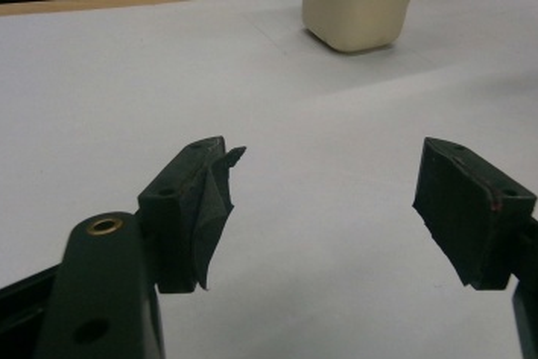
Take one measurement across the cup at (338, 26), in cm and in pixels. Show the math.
Physical size ≈ 9.2 cm
Edges: (304, 26), (401, 26)
Apparent size = 401 - 304 = 97 px
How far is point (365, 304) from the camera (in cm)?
14.6
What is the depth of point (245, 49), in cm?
30.2
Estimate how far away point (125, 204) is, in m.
0.172
